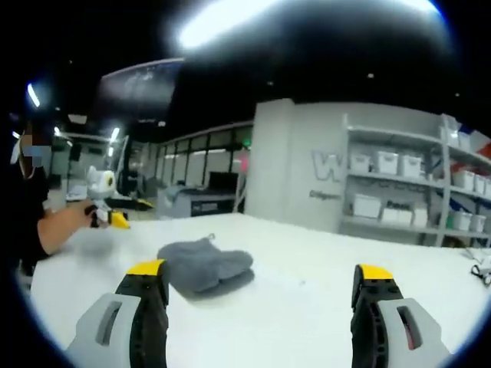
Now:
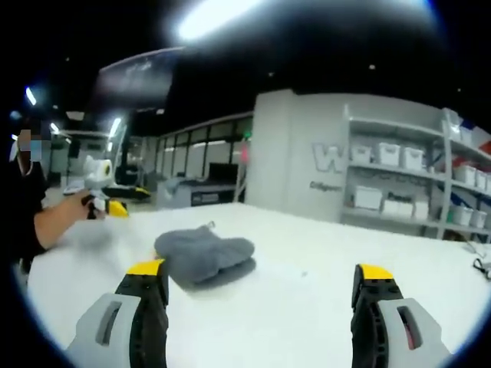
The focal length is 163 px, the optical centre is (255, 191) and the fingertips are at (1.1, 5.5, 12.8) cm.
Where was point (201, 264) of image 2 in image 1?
[201, 274]
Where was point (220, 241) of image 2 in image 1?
[220, 253]
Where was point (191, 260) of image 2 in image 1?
[192, 270]
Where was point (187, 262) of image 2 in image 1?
[188, 271]
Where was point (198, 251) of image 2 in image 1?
[199, 263]
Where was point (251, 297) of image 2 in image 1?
[249, 306]
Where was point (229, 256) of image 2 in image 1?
[229, 267]
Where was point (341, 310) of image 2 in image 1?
[338, 316]
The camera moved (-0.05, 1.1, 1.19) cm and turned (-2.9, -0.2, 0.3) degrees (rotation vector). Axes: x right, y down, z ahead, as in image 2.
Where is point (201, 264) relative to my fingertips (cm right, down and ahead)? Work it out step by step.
In image 1: (201, 274)
Lens distortion: too large to triangulate
Estimated depth ≈ 24.3 cm
Right of the camera ≈ -9.1 cm
Down from the camera ≈ 12.3 cm
From the fingertips = (right, down, depth) - fingertips = (-9.1, 12.3, 24.3) - (1.1, 5.5, 12.8) = (-10.2, 6.8, 11.5) cm
Between the fingers? no
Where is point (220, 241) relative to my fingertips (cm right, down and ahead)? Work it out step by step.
In image 1: (220, 253)
Lens distortion: small
Corrected for the turn = (220, 253) rotated by (2.9, 0.2, -0.3) degrees = (222, 244)
Parallax in y = 244 - 241 = 3 px, too small to triangulate
Estimated depth ≈ 33.6 cm
Right of the camera ≈ -7.5 cm
Down from the camera ≈ 10.7 cm
From the fingertips = (right, down, depth) - fingertips = (-7.5, 10.7, 33.6) - (1.1, 5.5, 12.8) = (-8.6, 5.2, 20.8) cm
Between the fingers? no
